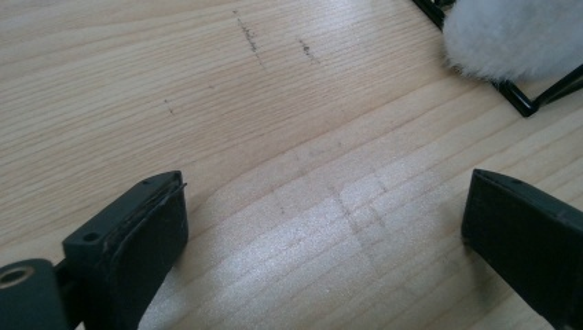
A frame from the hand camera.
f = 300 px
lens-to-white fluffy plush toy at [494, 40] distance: 10 centimetres.
